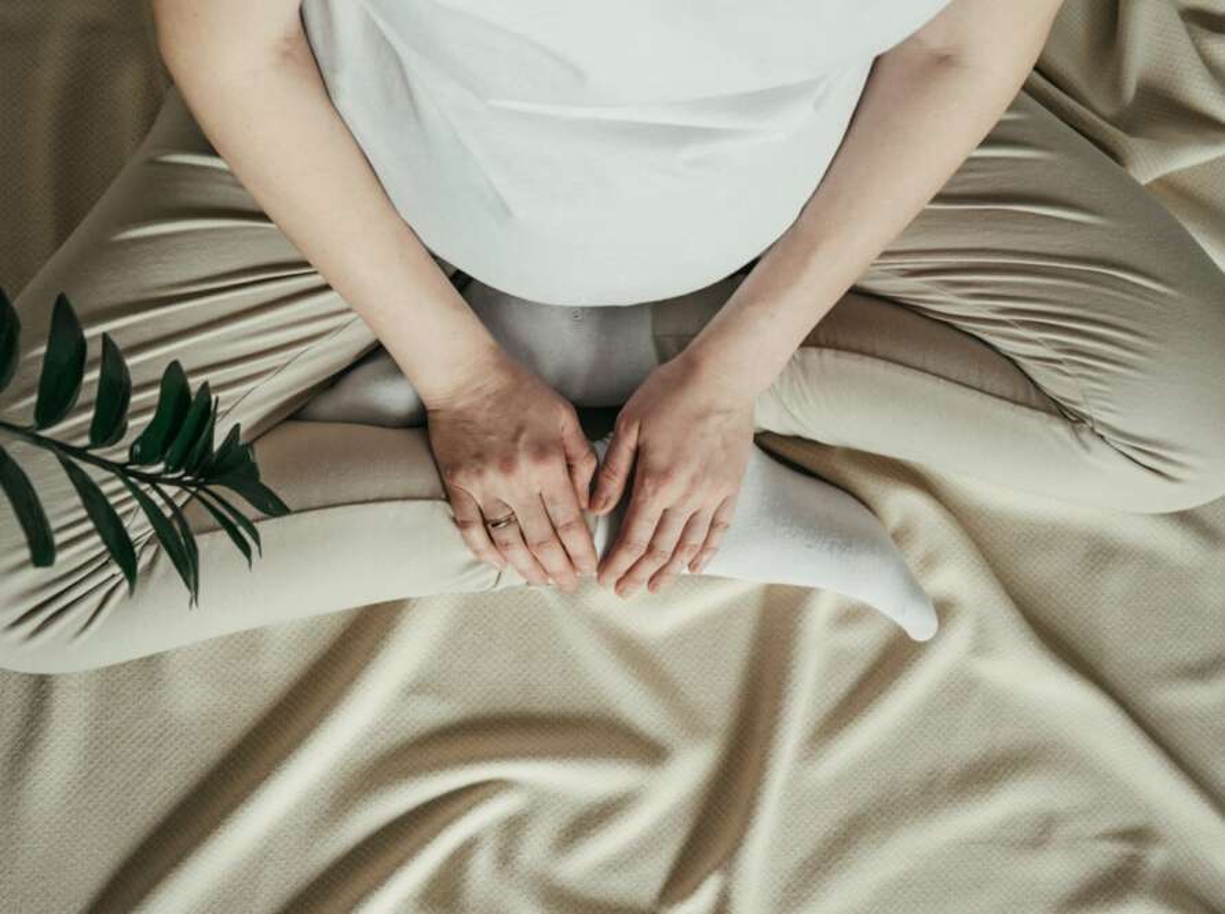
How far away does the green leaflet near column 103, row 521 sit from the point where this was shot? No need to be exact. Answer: 84cm
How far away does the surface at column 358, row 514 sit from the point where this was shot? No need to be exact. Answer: 115cm
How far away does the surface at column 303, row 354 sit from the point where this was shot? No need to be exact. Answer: 119cm
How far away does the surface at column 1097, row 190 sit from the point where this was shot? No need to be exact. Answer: 123cm
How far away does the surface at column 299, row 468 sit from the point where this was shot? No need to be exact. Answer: 116cm
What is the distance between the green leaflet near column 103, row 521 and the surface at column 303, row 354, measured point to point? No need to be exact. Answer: 36cm
